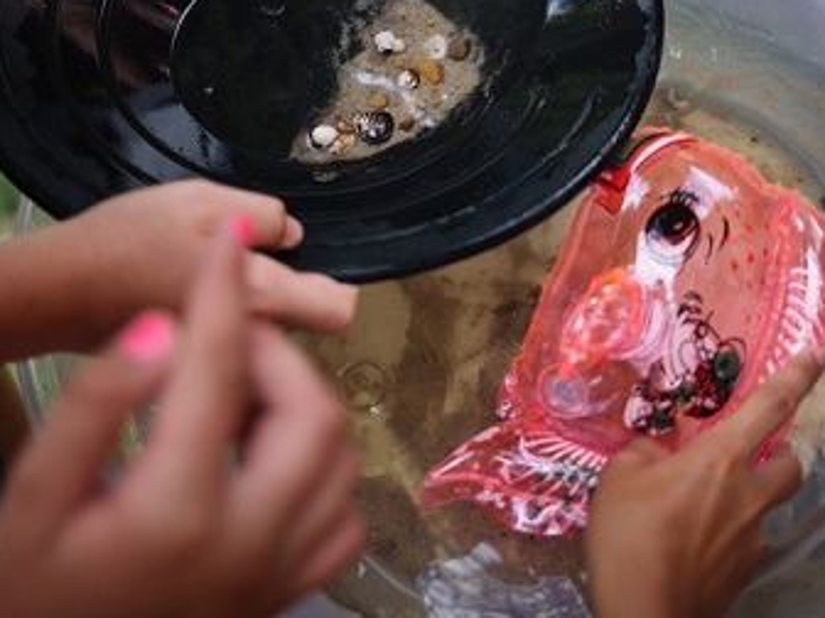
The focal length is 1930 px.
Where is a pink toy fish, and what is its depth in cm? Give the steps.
Location: (646, 327)
Opposite edges: (480, 503), (779, 190)
Span in the image = √((779 - 480)² + (503 - 190)²) = 433 px
Real span ≈ 24.2 cm
Depth = focal length · real span / span in the image = 1930 · 24.2 / 433 = 107.9 cm
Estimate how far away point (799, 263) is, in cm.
108.7
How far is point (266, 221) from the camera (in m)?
0.85
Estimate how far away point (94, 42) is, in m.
0.97
